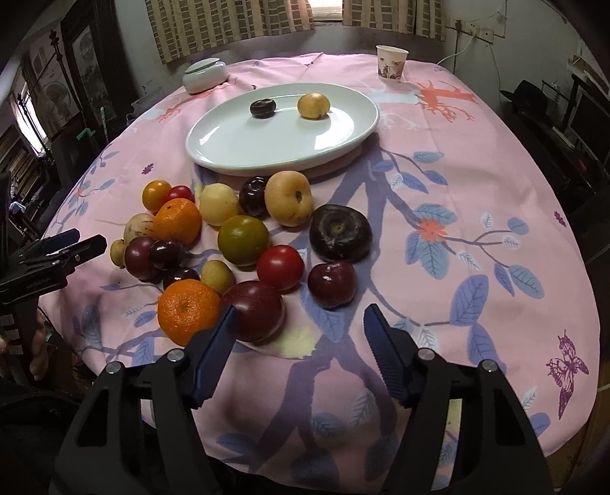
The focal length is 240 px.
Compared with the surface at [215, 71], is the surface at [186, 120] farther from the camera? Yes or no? no
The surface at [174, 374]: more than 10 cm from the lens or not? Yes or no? no
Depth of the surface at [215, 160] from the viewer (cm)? From the viewpoint of this photo, the surface at [215, 160] is 26.0 cm away.
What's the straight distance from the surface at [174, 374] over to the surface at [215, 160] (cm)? The real-world distance between the surface at [174, 374] and the surface at [215, 160] is approximately 25.8 cm.
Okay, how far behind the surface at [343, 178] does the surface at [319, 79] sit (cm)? The extra depth of the surface at [319, 79] over the surface at [343, 178] is 20.0 cm.
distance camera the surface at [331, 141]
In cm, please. The distance from the camera to the surface at [331, 141] comes out to 25.6 cm.
